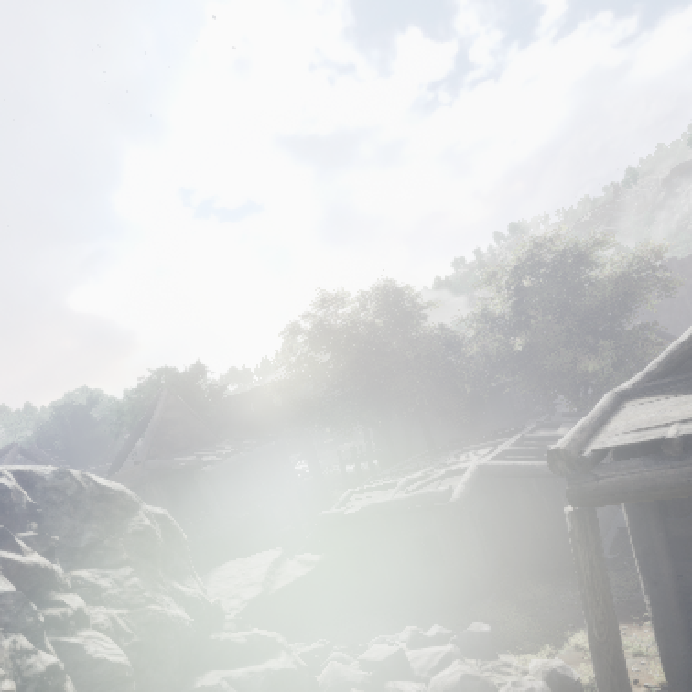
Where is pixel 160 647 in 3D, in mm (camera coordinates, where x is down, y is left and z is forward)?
(3626, 2229, 6401)

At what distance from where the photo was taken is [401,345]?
33.0 meters

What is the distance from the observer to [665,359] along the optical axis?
9927 mm

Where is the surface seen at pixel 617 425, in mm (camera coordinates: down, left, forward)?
(1275, -3995, 9203)

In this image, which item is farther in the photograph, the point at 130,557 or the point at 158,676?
the point at 130,557

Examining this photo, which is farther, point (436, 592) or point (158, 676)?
point (436, 592)

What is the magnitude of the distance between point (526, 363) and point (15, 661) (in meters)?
27.0

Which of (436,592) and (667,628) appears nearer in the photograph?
(667,628)

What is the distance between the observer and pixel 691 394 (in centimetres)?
935

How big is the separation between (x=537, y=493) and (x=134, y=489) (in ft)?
49.3

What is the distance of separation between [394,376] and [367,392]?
2.29 m

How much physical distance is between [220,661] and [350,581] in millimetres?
9854

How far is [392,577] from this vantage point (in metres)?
16.4

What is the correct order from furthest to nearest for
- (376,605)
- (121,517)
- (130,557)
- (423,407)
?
(423,407) > (376,605) > (121,517) > (130,557)

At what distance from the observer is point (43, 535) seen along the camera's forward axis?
19.8 feet

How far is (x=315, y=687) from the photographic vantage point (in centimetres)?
914

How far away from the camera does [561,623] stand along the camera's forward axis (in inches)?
514

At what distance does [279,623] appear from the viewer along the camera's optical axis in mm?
15724

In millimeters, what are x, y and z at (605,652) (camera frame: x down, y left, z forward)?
(4463, -3693, 8399)

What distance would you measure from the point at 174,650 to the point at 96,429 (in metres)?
61.5

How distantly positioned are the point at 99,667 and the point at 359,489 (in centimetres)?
1575

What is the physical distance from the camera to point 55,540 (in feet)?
20.6

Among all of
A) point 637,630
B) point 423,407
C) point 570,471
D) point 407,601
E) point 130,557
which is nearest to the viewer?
point 130,557
